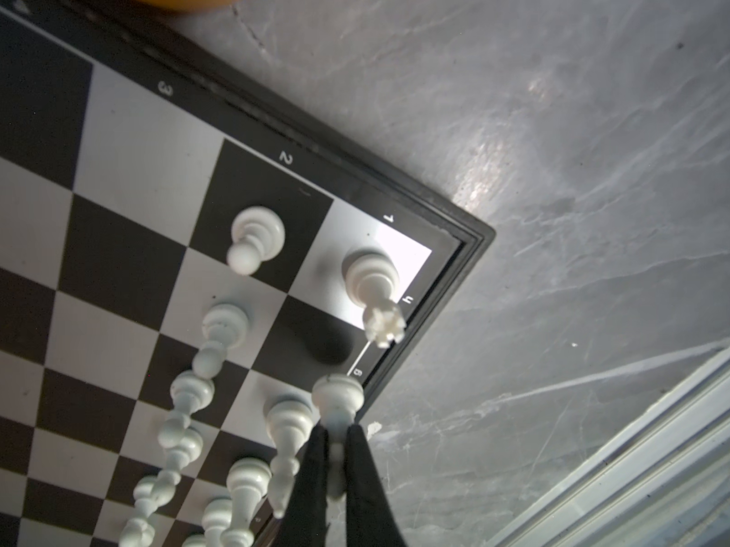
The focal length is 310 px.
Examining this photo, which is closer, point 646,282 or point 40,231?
point 40,231

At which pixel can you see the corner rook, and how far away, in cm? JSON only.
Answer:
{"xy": [372, 279], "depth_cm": 9.5}

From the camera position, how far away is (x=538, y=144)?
0.113 meters

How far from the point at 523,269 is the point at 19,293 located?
0.619 feet

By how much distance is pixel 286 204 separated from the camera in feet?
0.305

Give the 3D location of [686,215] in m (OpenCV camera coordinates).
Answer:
(0.123, -0.021, 0.130)

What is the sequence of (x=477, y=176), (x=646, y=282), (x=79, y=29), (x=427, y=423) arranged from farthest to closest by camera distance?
1. (x=427, y=423)
2. (x=646, y=282)
3. (x=477, y=176)
4. (x=79, y=29)

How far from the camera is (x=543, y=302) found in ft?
0.464

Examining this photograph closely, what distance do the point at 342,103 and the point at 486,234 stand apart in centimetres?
6.2

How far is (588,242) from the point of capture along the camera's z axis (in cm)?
13.1

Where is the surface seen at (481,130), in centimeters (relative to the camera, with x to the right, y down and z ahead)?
(3.9, -4.6, 10.9)

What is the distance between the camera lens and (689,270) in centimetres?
14.1

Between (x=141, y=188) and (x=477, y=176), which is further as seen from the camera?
(x=477, y=176)

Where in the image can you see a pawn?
(256, 237)

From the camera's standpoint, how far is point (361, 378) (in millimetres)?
124

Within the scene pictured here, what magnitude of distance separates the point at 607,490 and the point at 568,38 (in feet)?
0.778

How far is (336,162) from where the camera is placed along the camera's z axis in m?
0.088

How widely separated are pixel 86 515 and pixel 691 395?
31.8 cm

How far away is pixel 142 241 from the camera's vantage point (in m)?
0.093

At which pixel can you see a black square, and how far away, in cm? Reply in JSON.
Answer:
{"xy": [313, 326], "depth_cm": 11.2}
